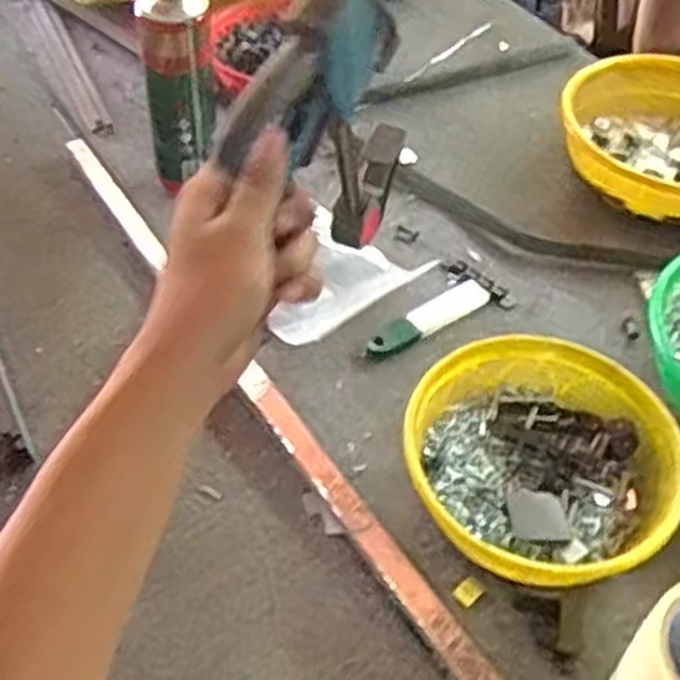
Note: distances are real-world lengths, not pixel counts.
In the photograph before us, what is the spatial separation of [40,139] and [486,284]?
19.50 inches

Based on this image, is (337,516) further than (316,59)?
Yes

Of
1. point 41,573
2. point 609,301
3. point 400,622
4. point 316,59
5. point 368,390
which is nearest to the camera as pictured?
point 41,573

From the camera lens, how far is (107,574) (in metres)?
0.416

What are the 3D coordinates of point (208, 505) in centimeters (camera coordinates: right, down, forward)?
(-9.5, 11.8, 66.3)

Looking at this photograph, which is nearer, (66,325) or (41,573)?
(41,573)

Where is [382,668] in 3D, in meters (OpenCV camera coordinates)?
(0.026, 0.206, 0.594)

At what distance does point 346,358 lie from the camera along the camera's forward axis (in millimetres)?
755

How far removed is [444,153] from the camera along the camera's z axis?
3.098 feet

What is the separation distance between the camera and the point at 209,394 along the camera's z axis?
1.467ft

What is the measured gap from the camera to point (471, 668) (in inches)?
23.30

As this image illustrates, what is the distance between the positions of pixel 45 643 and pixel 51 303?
43.5cm

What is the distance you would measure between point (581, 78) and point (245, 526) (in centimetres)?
58.2

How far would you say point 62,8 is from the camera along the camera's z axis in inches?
41.26

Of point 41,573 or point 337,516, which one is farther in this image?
point 337,516

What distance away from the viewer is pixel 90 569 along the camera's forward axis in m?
0.410

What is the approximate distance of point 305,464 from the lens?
2.207ft

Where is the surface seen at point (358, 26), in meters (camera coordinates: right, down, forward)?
(0.010, -0.167, 0.468)

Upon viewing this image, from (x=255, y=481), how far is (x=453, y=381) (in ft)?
0.543

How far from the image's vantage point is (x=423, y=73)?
1.034m

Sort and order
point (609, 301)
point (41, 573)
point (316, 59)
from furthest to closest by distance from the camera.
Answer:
point (609, 301), point (316, 59), point (41, 573)

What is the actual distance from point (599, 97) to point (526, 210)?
0.186m

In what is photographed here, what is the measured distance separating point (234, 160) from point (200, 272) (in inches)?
2.32
